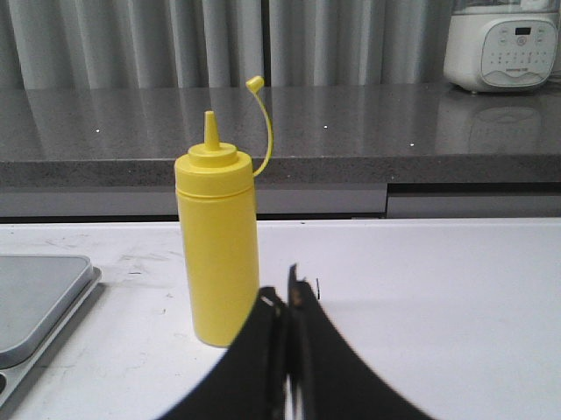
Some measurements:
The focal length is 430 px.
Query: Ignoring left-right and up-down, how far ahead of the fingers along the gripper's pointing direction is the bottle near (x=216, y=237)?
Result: About 20.5 cm
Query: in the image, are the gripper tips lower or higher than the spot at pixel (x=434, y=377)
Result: Higher
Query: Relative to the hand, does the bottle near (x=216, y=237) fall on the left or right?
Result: Left
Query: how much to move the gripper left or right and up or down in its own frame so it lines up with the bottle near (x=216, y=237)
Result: Left 5.2 cm; down 7.4 cm
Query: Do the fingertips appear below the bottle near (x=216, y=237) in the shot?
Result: Yes
